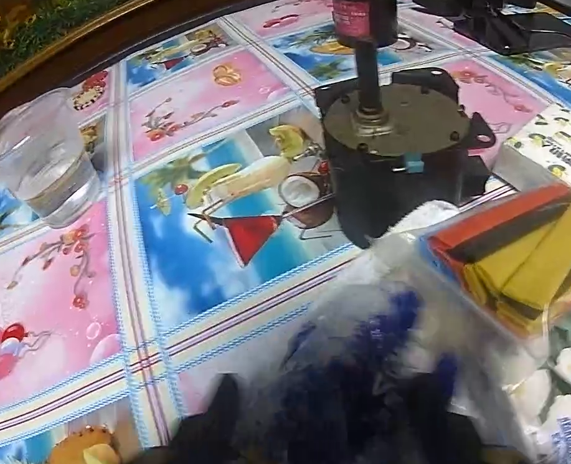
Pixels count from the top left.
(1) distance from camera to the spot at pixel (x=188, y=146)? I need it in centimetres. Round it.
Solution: 26 cm
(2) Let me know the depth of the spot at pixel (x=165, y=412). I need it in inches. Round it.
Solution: 6 in
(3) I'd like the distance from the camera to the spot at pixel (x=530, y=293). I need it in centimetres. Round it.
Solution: 9 cm
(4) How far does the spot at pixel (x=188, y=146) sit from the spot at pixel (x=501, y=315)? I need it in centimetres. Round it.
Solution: 23 cm
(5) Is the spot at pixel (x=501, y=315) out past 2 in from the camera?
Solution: yes
